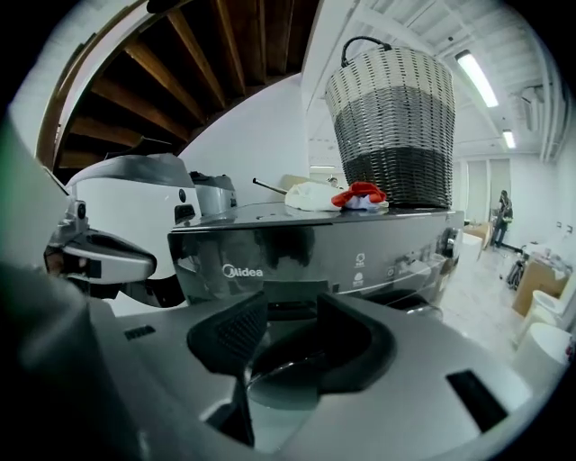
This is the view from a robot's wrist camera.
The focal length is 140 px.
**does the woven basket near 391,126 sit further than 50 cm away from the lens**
nope

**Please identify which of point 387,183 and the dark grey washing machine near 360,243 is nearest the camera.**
Comparing point 387,183 with the dark grey washing machine near 360,243, the nearer to the camera is the dark grey washing machine near 360,243.

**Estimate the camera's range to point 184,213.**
Point 184,213 sits 44.2 cm from the camera.

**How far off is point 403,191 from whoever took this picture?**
The z-distance from the camera to point 403,191 is 25.4 cm.

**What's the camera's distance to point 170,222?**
The distance from the camera to point 170,222 comes out to 35.9 cm.

